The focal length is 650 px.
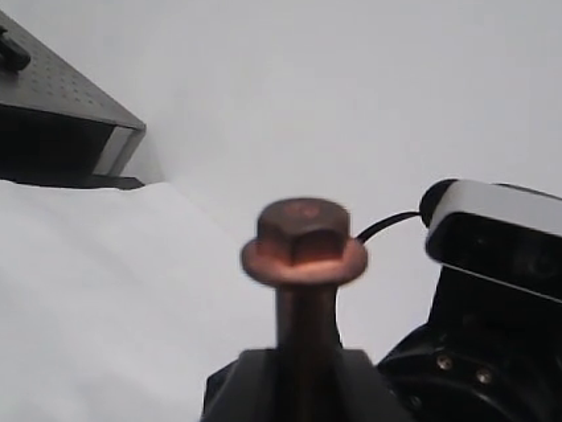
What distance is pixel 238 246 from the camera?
829 mm

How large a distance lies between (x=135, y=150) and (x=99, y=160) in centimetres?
6.6

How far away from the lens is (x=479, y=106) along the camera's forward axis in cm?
70.8

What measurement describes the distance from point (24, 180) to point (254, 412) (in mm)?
627

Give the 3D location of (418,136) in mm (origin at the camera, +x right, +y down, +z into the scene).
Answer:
(155, -84, 734)

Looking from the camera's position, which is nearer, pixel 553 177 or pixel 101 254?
pixel 101 254

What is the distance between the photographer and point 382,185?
0.754 m

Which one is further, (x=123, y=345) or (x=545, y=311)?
(x=123, y=345)

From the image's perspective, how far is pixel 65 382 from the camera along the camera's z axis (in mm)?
422

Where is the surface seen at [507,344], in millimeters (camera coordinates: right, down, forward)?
(71, 42, 203)

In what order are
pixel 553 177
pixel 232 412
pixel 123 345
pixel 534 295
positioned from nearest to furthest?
pixel 232 412 < pixel 534 295 < pixel 123 345 < pixel 553 177

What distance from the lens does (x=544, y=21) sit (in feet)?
2.226

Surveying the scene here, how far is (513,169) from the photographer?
2.306 feet

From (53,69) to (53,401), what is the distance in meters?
0.527

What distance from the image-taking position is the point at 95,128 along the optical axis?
2.492ft

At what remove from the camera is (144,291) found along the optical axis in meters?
0.591

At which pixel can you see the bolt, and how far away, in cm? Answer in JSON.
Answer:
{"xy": [302, 253], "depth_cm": 9.6}

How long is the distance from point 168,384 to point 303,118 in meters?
0.394
